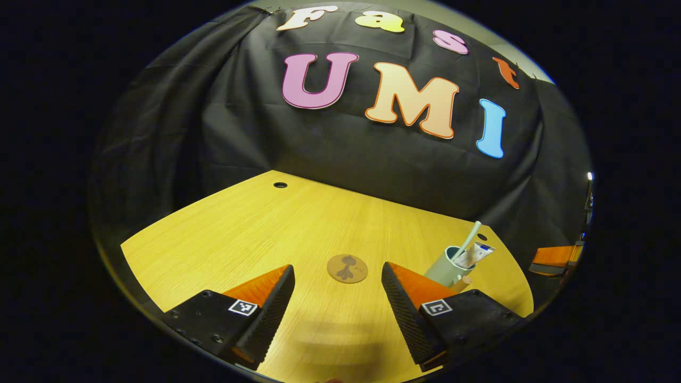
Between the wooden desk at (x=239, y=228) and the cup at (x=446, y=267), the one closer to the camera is the cup.
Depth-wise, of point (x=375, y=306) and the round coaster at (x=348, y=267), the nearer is point (x=375, y=306).
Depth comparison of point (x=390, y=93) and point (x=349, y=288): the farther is point (x=390, y=93).
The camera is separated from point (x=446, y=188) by 22 inches.
